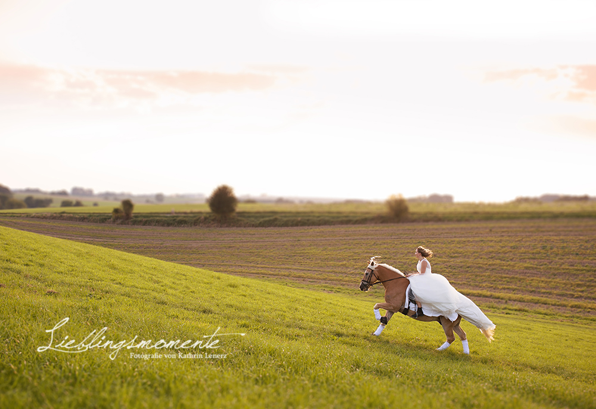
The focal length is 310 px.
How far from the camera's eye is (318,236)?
31000 mm

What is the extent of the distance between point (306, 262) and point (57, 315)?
61.8 ft

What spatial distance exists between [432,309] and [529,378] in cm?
282

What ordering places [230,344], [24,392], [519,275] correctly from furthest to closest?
1. [519,275]
2. [230,344]
3. [24,392]

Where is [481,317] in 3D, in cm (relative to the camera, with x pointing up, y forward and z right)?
(-359, 979, 583)

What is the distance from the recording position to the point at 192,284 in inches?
572

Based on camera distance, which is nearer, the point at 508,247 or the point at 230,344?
the point at 230,344

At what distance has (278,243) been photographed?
27625 millimetres

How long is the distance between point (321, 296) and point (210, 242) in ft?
36.3

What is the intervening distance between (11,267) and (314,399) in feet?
40.1

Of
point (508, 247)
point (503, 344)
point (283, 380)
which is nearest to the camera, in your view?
point (283, 380)

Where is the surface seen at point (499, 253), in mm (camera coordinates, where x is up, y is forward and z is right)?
(-4281, 27125, 17729)

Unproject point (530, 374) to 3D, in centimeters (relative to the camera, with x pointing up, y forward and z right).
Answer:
(-451, 815, 615)

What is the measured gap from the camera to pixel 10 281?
9867 millimetres

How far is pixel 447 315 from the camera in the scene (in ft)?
32.2

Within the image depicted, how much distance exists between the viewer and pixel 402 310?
10141 millimetres

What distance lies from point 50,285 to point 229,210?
18427mm

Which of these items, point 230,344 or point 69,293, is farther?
point 69,293

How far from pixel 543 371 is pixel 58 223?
2359cm

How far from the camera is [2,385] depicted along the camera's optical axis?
4.37m

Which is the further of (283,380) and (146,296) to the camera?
(146,296)

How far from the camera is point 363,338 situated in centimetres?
1038

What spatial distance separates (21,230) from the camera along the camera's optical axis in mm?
16406
